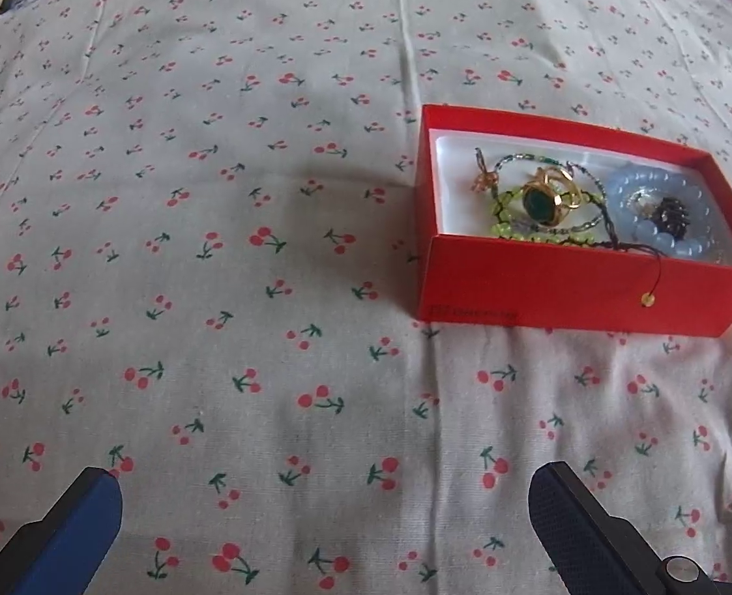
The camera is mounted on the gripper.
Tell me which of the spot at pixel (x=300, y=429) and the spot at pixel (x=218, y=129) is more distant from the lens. The spot at pixel (x=218, y=129)
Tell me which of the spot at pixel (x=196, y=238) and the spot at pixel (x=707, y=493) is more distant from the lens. The spot at pixel (x=196, y=238)
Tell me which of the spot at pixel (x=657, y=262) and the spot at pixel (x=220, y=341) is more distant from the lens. The spot at pixel (x=220, y=341)
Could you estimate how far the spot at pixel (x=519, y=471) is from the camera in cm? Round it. Approx. 18 cm
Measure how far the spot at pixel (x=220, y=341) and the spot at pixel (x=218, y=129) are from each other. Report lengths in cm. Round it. Approx. 16 cm
